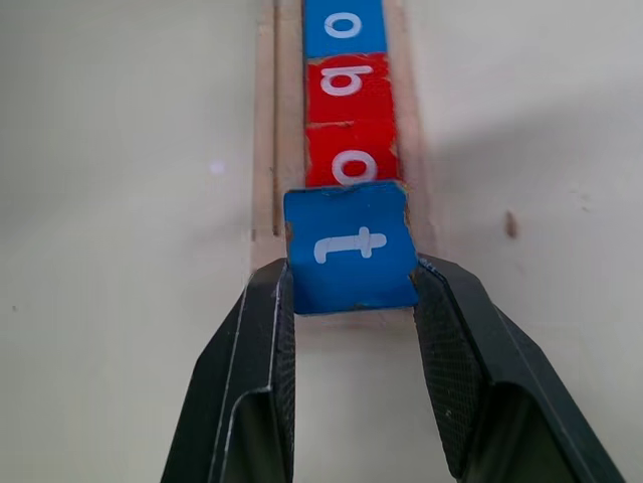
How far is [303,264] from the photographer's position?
10.0cm

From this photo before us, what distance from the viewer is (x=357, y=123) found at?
0.136 metres

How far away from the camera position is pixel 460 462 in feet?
0.221

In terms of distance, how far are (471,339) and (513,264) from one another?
0.257 ft

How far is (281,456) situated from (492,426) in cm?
3.4

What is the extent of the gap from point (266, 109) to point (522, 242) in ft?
0.348

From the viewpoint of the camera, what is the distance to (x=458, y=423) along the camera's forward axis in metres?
0.067

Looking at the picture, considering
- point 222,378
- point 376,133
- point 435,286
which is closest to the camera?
point 222,378

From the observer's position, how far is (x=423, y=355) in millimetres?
94

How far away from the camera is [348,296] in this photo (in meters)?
0.096

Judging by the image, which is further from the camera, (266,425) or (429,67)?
(429,67)

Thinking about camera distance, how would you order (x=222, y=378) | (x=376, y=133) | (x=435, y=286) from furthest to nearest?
(x=376, y=133)
(x=435, y=286)
(x=222, y=378)

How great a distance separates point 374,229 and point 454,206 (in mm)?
53

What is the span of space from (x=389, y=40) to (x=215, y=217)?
4.02 inches

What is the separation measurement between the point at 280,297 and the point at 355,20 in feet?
0.410

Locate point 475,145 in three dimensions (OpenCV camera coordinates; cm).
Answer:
(5.9, -3.6, 14.7)

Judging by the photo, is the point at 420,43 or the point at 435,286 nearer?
the point at 435,286

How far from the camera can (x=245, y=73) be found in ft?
0.539

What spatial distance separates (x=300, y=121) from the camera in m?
0.152

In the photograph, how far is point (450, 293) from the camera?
0.074 m

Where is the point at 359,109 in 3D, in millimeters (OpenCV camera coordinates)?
(15, -46, 138)

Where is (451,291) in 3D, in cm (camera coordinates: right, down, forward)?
(2.5, 0.9, 7.4)
